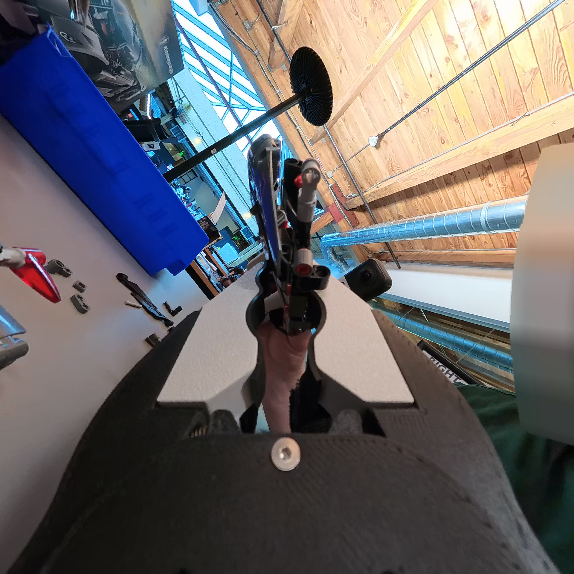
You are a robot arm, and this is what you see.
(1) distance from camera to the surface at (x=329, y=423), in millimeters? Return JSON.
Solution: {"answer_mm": 212}
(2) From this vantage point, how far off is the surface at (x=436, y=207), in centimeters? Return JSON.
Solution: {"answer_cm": 321.4}
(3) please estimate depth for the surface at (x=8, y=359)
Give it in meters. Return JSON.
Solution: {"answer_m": 0.080}
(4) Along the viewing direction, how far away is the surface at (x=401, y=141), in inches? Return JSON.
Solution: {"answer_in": 120.0}
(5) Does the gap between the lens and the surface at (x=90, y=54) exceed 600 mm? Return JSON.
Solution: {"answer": false}
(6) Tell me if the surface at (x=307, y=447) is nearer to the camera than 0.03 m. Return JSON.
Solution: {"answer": false}
